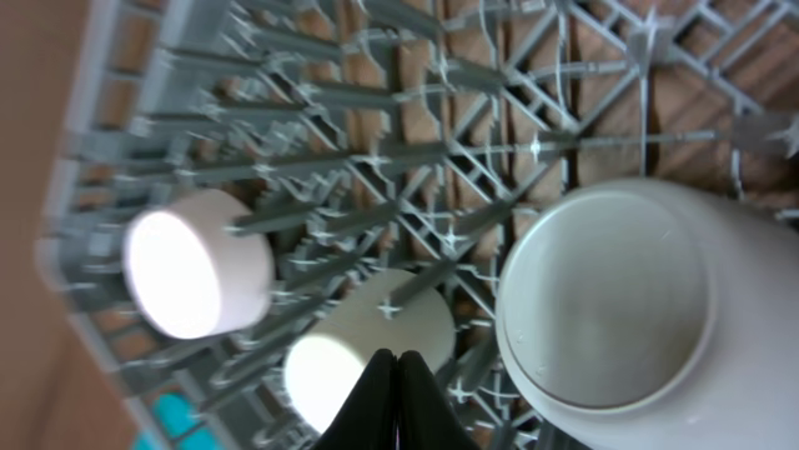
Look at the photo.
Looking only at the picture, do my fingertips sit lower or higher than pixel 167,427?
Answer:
Higher
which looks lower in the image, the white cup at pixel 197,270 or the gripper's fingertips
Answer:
The gripper's fingertips
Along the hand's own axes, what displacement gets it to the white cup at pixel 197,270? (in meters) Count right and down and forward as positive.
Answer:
-0.137, 0.073, 0.166
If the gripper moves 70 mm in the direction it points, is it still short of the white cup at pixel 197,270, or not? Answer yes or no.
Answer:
Yes
